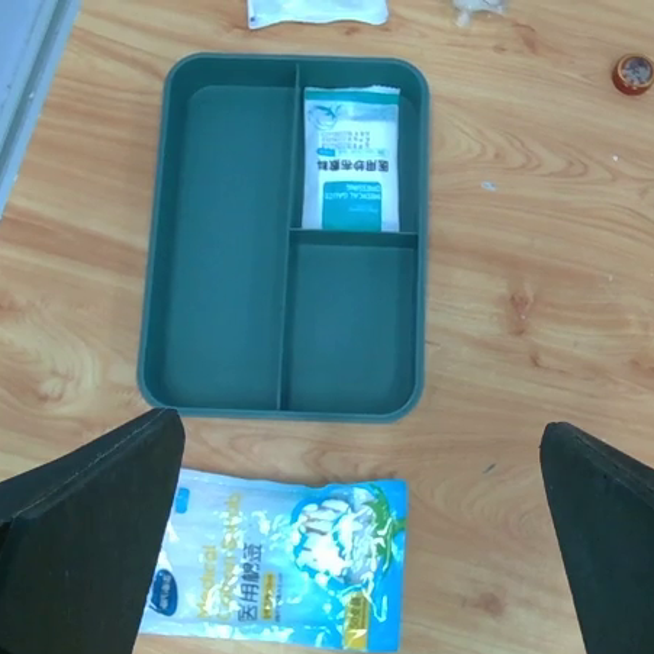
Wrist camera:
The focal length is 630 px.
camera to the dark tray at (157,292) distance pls around 14.1in
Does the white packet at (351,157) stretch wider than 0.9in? yes
